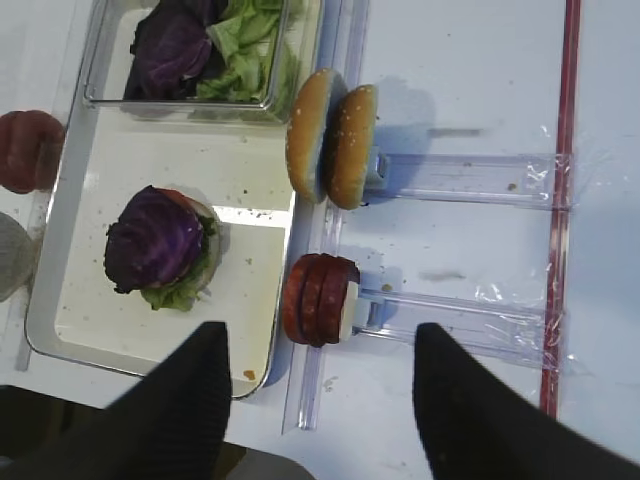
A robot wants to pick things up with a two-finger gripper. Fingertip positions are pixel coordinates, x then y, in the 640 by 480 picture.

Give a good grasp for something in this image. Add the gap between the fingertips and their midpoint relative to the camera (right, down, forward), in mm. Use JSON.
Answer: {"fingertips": [[327, 364], [342, 242]], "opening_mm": 87, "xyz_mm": [9, 56, 351]}

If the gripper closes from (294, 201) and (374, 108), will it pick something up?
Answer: No

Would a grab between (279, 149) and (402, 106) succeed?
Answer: Yes

